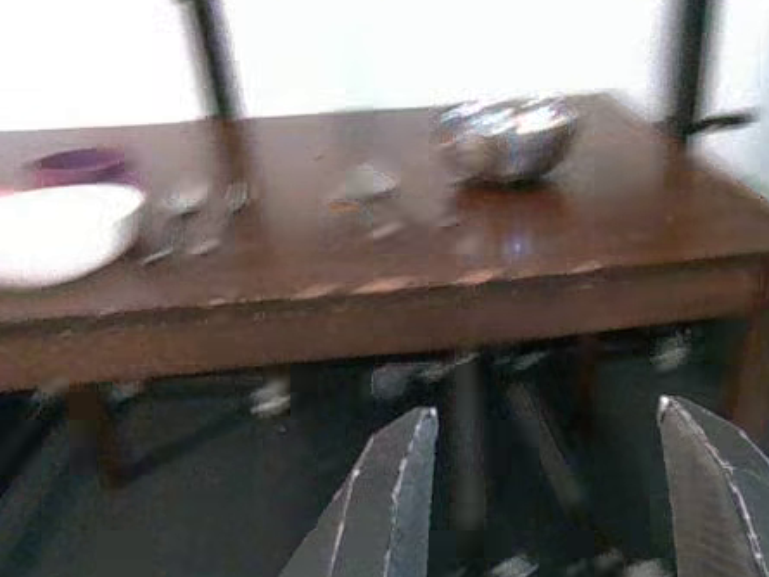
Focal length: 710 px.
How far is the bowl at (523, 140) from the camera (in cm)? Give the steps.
Physical size ≈ 14.1 cm
Edge pixels: (438, 147), (574, 136)
Apparent size = √((574 − 438)² + (147 − 136)²) = 136 px
Depth = focal length × physical size ÷ apparent size = 710 × 14.1 ÷ 136 = 73.6 cm
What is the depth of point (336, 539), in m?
0.077
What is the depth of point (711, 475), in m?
0.087
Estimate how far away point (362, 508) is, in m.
0.081
